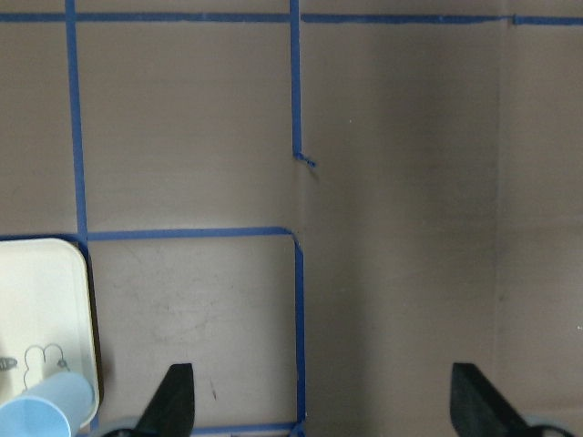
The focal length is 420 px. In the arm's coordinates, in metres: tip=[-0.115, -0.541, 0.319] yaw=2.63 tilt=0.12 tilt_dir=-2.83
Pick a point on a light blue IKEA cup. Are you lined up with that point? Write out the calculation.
Light blue IKEA cup: pixel (39, 414)
Where the gripper would land: (283, 263)
Offset right in the picture: about -0.271 m
Offset up in the picture: about -0.157 m
Picture right, in the arm's axes = (cos(yaw), sin(yaw)) = (cos(2.63), sin(2.63)) = (-0.872, 0.490)
Picture up, in the arm's axes = (-sin(yaw), cos(yaw)) = (-0.490, -0.872)
Move = offset right * picture right + offset up * picture up = -0.271 * (-0.872, 0.490) + (-0.157) * (-0.490, -0.872) = (0.313, 0.004) m
Goal = tip + move = (-0.115, -0.541) + (0.313, 0.004) = (0.198, -0.537) m
Length of the move = sqrt(0.313^2 + 0.004^2) = 0.313 m
Lined up (within 0.02 m)? 0.313 >= 0.02, so no
